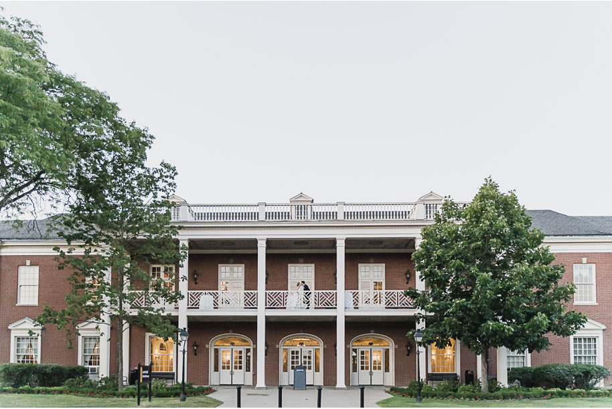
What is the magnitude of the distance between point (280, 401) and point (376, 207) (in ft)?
32.8

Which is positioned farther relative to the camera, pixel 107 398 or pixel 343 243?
pixel 343 243

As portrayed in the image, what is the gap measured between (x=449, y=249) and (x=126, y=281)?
12.1m

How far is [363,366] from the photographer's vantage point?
28.5 metres

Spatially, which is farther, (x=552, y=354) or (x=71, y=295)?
(x=552, y=354)

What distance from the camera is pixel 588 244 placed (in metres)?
27.7

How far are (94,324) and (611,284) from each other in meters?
23.4

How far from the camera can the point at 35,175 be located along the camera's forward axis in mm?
20516

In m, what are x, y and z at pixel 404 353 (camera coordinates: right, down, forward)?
(4.52, 6.81, 28.41)

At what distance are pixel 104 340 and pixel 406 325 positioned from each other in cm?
1334

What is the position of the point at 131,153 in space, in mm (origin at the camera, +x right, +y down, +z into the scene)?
(-6356, -1866, 22641)

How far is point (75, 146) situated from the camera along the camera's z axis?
20.6 meters

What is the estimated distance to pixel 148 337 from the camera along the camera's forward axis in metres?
28.8

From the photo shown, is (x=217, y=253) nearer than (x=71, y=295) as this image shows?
No

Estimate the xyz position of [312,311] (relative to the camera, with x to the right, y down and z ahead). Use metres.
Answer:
(0.27, 4.52, 26.12)

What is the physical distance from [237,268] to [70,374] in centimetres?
850

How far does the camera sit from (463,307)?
21969mm

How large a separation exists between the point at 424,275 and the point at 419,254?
81 centimetres

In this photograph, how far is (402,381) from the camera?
92.6ft

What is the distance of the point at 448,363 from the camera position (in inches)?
1108

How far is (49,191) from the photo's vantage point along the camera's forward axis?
21938 mm
